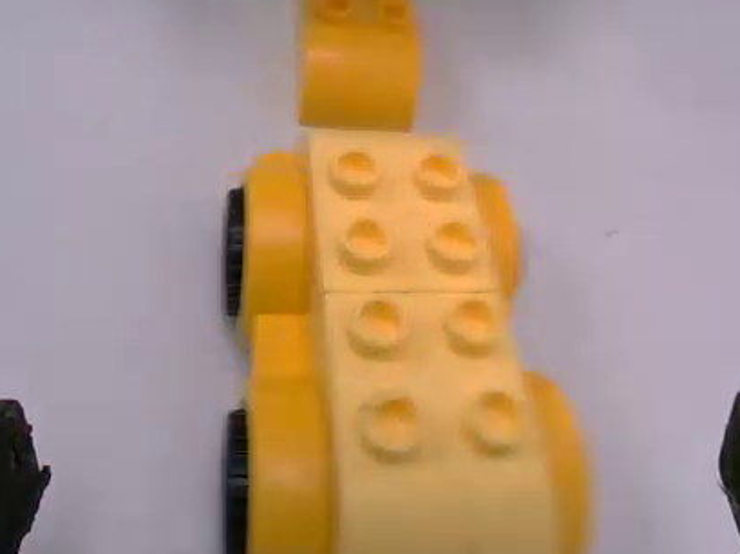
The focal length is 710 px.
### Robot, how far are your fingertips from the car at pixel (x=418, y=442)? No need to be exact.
About 1 centimeter straight-line.

